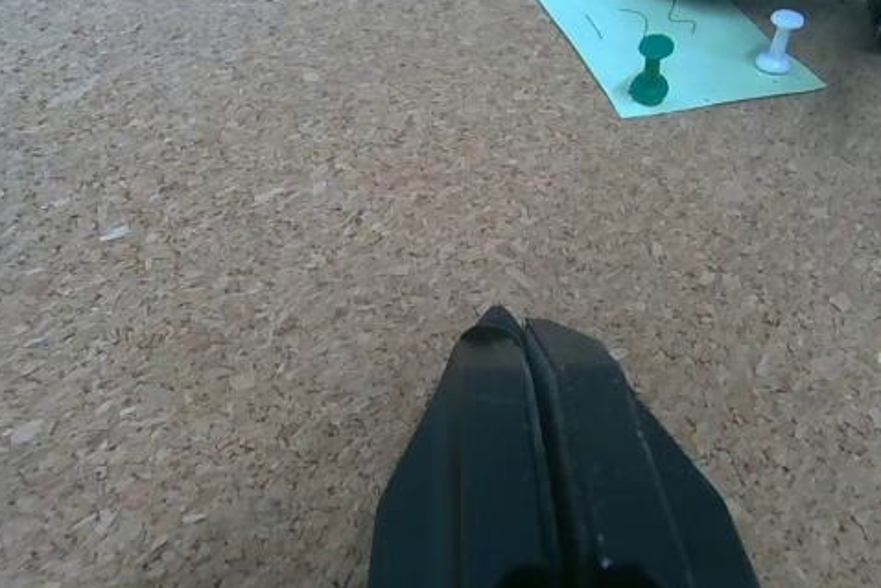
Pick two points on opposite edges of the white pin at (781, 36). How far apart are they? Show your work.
Actual span ~ 1.4 cm
Edge pixels: (770, 72), (790, 10)
Span in the image = sqrt((790 - 770)**2 + (72 - 10)**2) = 65 px
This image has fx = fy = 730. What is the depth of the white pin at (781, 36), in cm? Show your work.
Depth = focal length * actual span / span in the image = 730 * 1.4 / 65 = 15.7 cm
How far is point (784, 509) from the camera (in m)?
0.094
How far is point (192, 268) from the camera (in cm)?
11.3
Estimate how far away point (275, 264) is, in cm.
11.5
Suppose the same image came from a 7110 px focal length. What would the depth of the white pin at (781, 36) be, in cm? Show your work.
Depth = focal length * actual span / span in the image = 7110 * 1.4 / 65 = 153.1 cm
